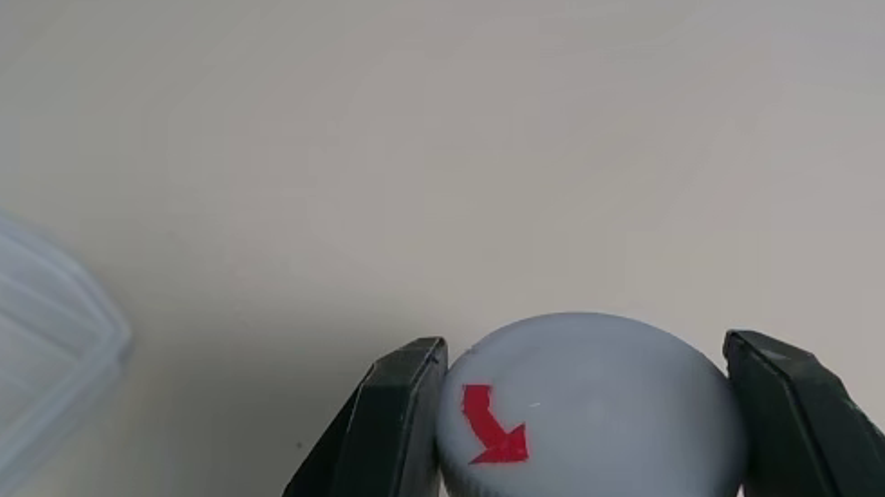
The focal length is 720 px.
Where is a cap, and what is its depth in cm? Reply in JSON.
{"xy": [589, 440], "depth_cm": 10.5}
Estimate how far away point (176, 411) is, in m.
0.188
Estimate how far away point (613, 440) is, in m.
0.106
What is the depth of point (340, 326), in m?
0.209
